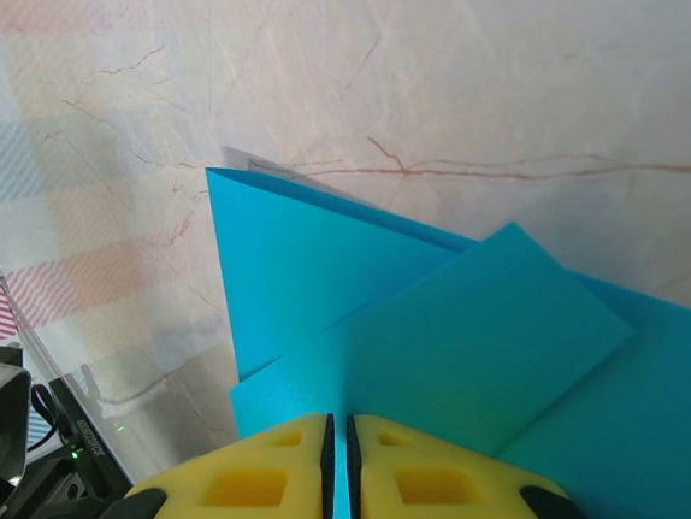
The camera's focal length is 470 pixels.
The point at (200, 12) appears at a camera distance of 8.9 cm.
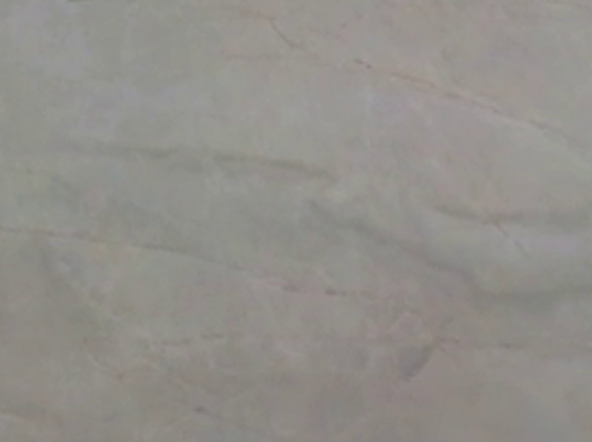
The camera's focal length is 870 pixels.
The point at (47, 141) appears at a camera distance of 24.0 cm.
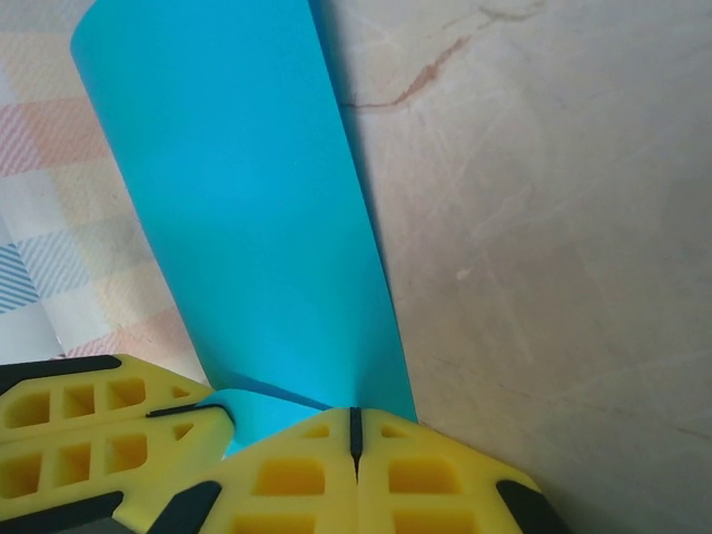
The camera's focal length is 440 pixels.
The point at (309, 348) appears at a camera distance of 10.1 cm.
